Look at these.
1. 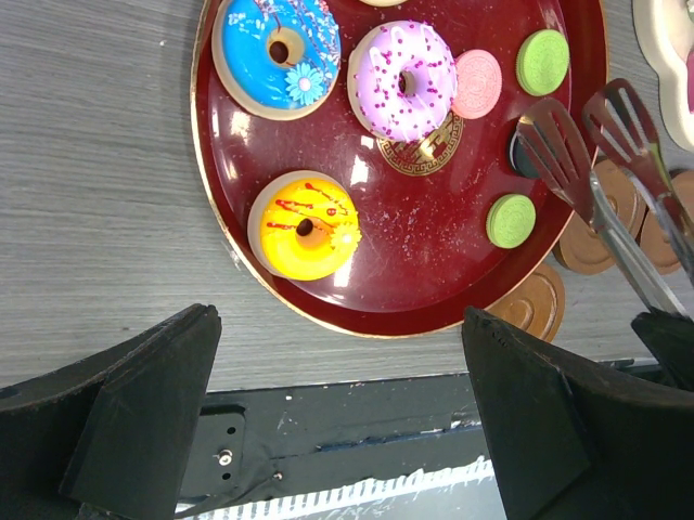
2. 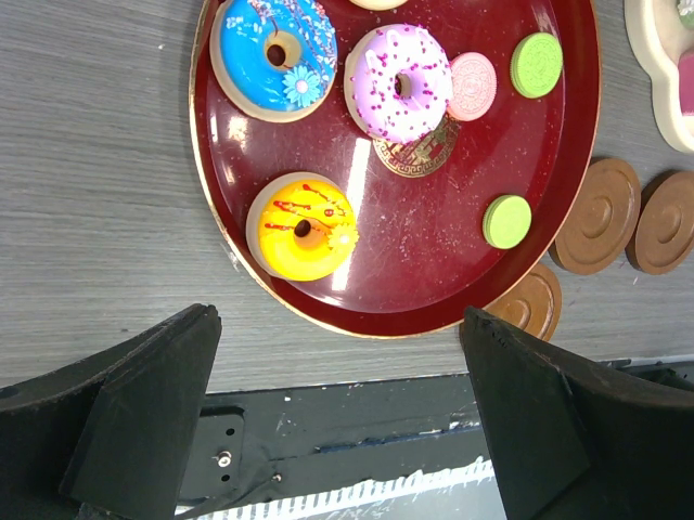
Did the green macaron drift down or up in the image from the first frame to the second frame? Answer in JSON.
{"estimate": "up"}

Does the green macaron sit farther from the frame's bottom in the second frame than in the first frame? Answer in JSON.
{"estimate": "yes"}

